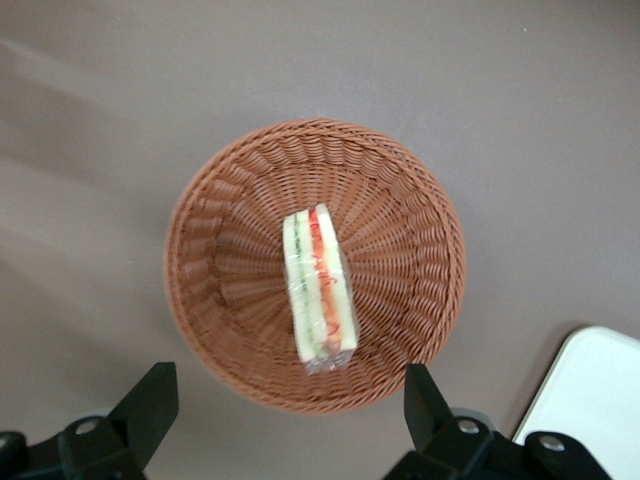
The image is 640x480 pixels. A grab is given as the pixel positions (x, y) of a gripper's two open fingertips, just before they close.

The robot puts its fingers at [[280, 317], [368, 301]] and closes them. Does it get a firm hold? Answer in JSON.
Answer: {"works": true}

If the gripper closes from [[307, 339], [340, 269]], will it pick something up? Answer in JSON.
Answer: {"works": false, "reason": "finger_hits_object"}

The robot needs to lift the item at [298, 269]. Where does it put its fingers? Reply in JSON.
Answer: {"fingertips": [[279, 295], [356, 273]]}

